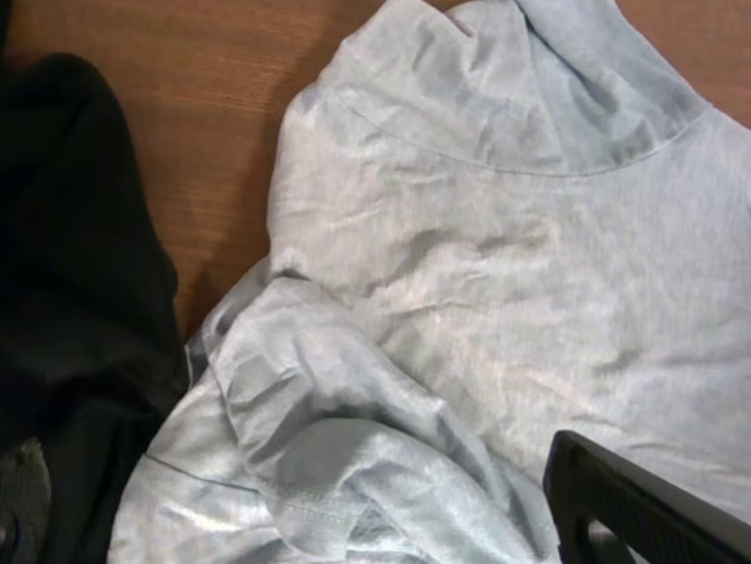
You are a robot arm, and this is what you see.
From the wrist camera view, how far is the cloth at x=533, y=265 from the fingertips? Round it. That's about 8 inches.
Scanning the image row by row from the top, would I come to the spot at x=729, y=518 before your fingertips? No.
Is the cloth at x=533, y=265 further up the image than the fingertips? Yes.
